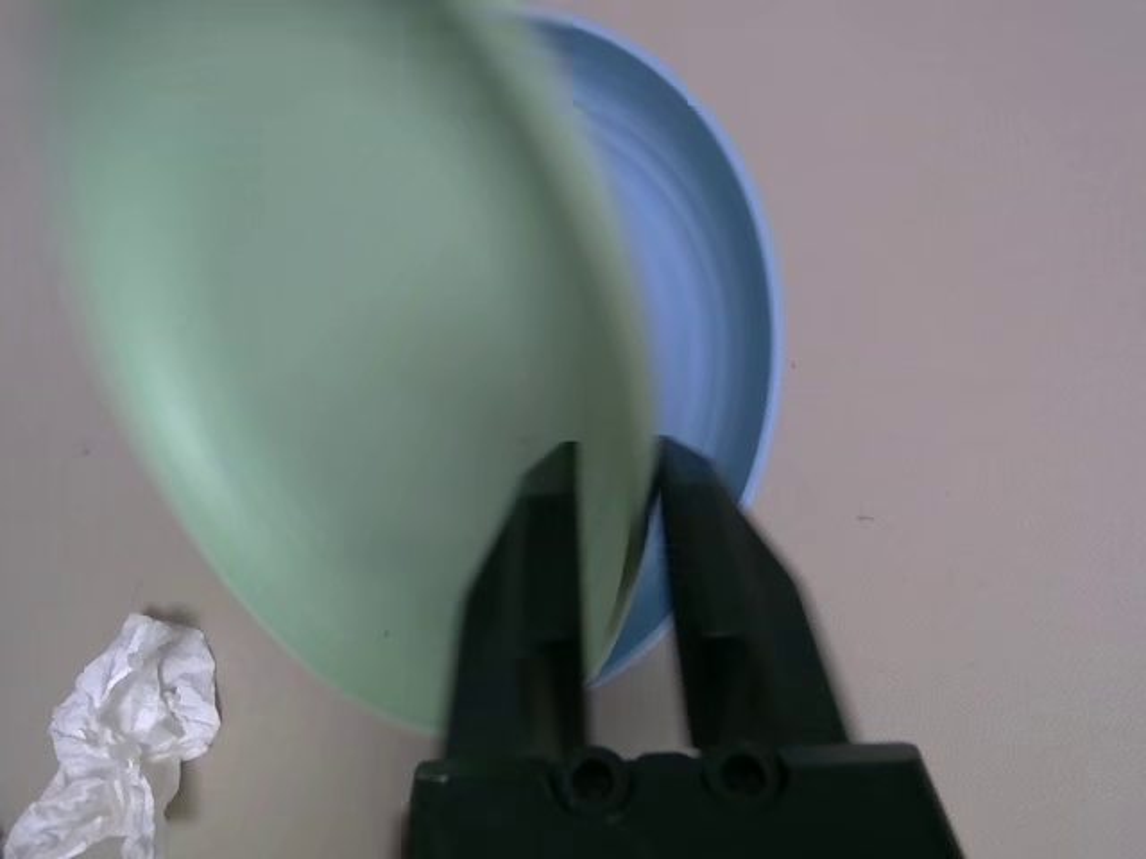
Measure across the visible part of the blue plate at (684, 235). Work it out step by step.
True span ≈ 12.6 cm
Edge pixels: (624, 44), (760, 477)
Apparent span = √((760 − 624)² + (477 − 44)²) = 454 px
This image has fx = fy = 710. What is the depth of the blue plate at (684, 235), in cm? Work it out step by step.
Depth = focal length × true span ÷ apparent span = 710 × 12.6 ÷ 454 = 19.7 cm
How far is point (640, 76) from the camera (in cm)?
19.7
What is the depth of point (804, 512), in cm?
18.1
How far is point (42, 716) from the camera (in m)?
0.27
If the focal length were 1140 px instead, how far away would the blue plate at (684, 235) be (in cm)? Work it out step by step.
Depth = focal length × true span ÷ apparent span = 1140 × 12.6 ÷ 454 = 31.6 cm
